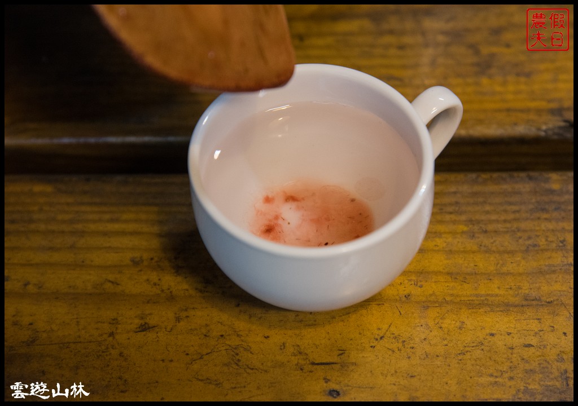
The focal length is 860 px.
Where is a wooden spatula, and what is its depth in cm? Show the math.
Position in the image: (208, 42)
Edges: (105, 25), (293, 56)
Apparent size = sqrt((293 - 105)**2 + (56 - 25)**2) = 191 px
Real size ~ 6.1 cm
Depth = focal length * real size / apparent size = 860 * 6.1 / 191 = 27.5 cm
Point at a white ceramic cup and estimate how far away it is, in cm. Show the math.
Position in the image: (322, 263)
Edges: (211, 254), (460, 103)
Apparent size = sqrt((460 - 211)**2 + (254 - 103)**2) = 291 px
Real size ~ 10.4 cm
Depth = focal length * real size / apparent size = 860 * 10.4 / 291 = 30.7 cm
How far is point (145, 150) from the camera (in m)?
0.39
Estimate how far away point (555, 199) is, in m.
0.37
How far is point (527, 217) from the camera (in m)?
0.37
